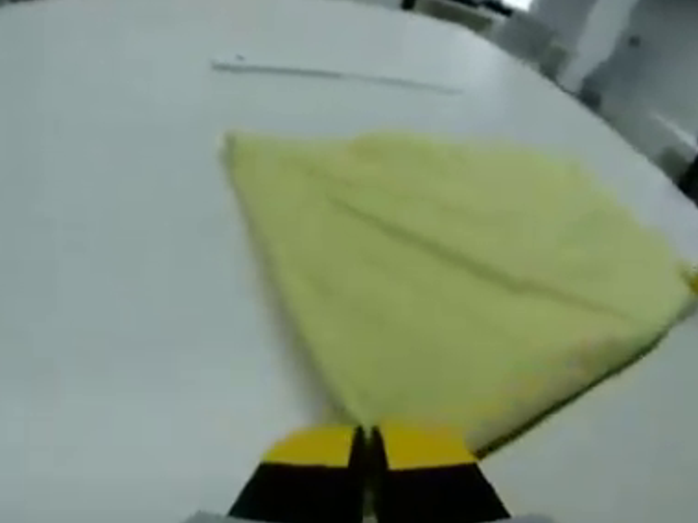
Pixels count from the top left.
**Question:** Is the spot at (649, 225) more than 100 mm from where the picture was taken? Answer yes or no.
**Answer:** Yes

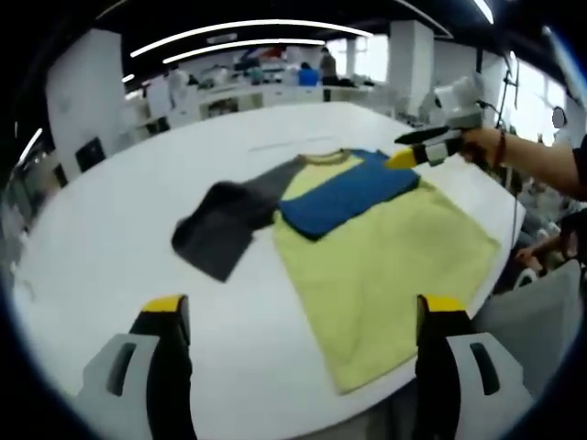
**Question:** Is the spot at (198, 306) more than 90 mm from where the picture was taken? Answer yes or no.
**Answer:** Yes

